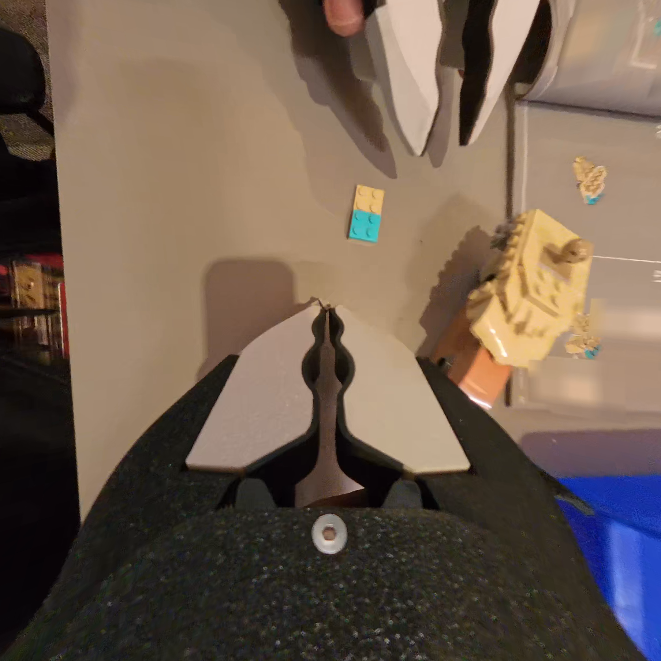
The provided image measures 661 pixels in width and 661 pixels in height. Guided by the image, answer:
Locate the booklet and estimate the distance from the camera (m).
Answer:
(604, 131), 0.186 m

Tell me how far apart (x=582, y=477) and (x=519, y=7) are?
235 millimetres

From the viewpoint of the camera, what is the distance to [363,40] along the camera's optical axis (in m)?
0.147

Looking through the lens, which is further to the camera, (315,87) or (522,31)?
(315,87)

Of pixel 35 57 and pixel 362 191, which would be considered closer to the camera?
pixel 362 191

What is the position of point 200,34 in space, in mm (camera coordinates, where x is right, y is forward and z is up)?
(-75, 169, 171)

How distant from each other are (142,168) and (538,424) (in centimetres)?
27.2

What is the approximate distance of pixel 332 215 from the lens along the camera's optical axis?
0.564 ft

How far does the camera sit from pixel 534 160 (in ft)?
0.594

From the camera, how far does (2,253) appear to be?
0.157 meters

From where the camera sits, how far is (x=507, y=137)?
0.606ft

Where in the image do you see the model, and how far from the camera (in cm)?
(525, 294), 12.2 cm

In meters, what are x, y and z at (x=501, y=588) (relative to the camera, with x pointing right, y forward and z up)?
(0.025, 0.044, -0.039)

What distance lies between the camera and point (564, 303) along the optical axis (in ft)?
0.397

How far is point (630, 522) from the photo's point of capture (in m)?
0.119

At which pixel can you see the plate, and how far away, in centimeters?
(366,213), 16.8 centimeters

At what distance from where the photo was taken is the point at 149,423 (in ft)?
0.513

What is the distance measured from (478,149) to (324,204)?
103 mm

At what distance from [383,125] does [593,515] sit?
22.6 centimetres

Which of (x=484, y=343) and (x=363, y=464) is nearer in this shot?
(x=363, y=464)
